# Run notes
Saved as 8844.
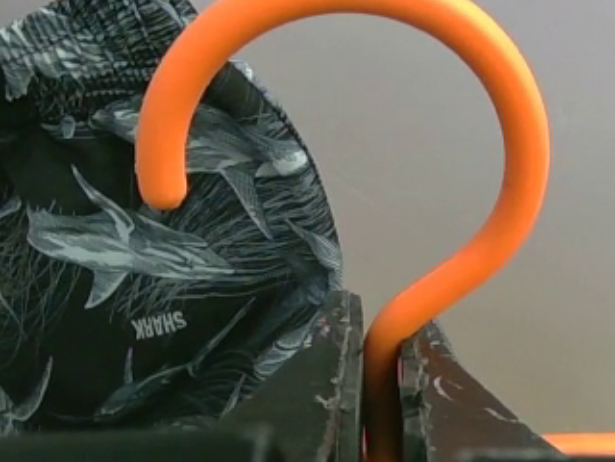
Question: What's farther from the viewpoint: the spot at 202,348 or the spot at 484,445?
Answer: the spot at 202,348

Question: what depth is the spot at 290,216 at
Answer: 11.4 inches

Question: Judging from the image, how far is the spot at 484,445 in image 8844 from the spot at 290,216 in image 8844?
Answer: 8.4 inches

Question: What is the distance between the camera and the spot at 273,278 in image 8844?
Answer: 11.9 inches

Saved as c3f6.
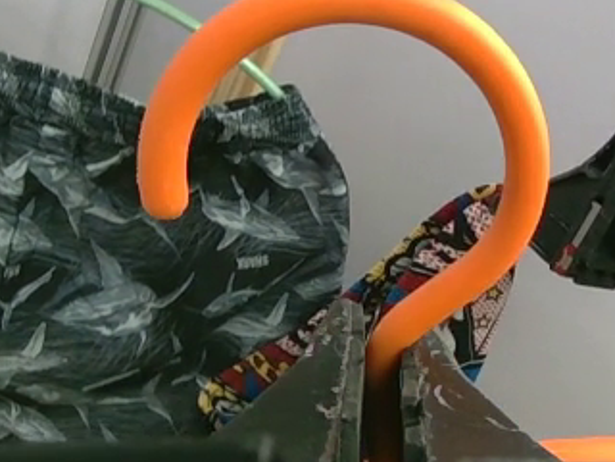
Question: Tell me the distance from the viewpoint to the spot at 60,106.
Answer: 21.5 inches

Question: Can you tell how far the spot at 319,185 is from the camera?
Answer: 22.9 inches

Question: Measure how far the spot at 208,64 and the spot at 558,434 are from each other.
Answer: 2.5 inches

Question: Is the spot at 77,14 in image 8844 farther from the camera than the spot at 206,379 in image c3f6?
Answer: no

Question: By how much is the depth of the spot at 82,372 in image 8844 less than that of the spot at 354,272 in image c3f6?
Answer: 20.1 inches

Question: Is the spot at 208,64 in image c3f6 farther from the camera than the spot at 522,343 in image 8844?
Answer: no

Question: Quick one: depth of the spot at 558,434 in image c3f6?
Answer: 3.2 inches

